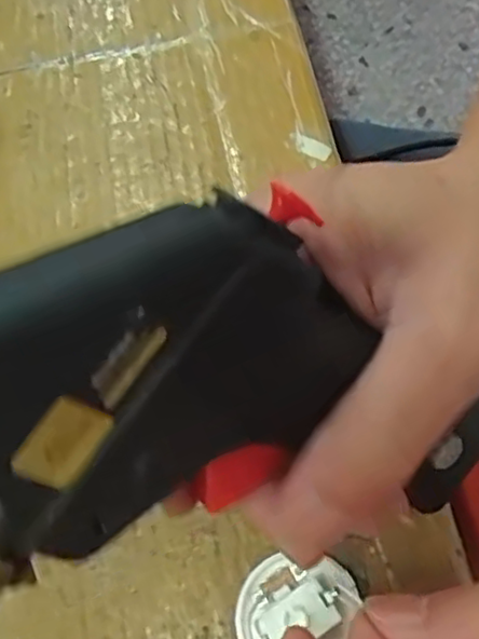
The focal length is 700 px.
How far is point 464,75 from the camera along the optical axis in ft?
4.316

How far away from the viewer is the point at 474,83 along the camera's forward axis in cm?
132.6

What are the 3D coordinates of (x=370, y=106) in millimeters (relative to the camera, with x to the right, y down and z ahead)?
(251, -409, 1316)

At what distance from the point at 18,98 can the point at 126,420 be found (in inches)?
9.10

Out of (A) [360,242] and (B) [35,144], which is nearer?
(A) [360,242]

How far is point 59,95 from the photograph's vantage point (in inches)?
12.83

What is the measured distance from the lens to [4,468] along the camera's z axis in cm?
13.8

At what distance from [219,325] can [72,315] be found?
0.030 meters

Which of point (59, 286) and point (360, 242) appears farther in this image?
point (360, 242)

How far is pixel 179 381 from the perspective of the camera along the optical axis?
14.8 cm

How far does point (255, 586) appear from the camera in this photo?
0.229 meters

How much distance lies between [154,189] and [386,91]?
44.41 inches

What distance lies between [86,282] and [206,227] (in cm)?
2.6

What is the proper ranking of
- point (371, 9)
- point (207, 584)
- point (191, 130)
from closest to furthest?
point (207, 584), point (191, 130), point (371, 9)

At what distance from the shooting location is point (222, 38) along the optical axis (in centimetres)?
33.0

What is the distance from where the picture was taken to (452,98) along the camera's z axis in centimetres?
129.1

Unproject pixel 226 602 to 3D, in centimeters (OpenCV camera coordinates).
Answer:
(-0.4, 9.0, 23.1)

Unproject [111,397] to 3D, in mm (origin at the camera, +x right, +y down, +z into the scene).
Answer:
(-25, 15, 143)

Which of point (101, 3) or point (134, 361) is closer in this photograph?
point (134, 361)

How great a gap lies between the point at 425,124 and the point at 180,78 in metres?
1.058

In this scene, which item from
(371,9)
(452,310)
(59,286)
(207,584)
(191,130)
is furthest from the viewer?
(371,9)

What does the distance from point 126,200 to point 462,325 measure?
17.4 cm

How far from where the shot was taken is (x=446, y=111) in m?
1.277
